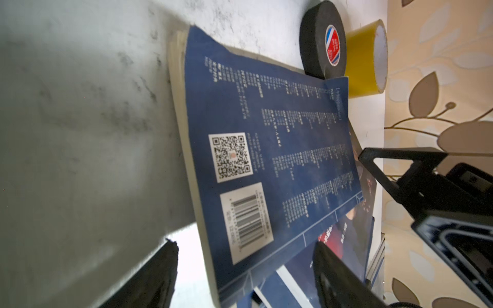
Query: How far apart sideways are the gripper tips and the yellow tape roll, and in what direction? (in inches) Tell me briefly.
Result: Maybe 6.0 inches right.
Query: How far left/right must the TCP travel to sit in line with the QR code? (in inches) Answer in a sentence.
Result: It comes to 0.3 inches left.
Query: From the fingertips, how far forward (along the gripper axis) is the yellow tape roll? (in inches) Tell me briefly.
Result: Close to 7.2 inches.
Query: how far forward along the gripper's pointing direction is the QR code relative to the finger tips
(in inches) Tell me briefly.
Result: About 1.0 inches along the axis.
